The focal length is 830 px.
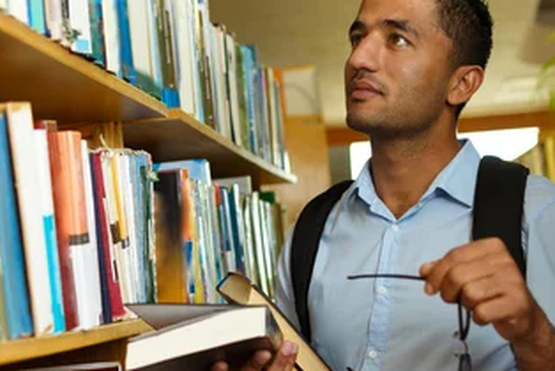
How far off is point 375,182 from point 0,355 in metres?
0.86

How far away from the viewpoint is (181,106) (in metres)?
1.76

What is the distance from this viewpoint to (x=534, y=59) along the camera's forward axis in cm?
584

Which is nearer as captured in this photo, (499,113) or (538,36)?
(538,36)

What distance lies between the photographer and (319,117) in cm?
372

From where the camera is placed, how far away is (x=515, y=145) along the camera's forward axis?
824cm

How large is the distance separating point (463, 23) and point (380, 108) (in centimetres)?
29

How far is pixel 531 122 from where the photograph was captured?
7.89m

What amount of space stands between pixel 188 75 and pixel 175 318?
2.70 ft

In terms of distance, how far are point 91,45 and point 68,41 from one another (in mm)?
77

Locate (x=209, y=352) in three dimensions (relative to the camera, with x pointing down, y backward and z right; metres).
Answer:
(0.23, -1.15, -0.09)

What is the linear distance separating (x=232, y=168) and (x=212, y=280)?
693mm

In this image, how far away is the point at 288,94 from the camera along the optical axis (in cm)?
362

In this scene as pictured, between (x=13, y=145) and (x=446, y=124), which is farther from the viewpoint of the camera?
(x=446, y=124)

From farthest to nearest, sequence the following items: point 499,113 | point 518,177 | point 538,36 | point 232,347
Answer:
point 499,113 → point 538,36 → point 518,177 → point 232,347

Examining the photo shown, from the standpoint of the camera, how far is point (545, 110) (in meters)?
7.76

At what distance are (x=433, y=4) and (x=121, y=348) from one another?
860 mm

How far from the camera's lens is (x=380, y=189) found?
155 cm

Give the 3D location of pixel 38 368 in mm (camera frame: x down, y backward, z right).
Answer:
(277, -1273, -361)

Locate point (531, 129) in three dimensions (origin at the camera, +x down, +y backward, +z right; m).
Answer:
(-0.54, -7.98, 2.48)

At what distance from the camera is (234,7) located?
4.54 meters

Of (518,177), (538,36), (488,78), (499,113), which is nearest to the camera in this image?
(518,177)
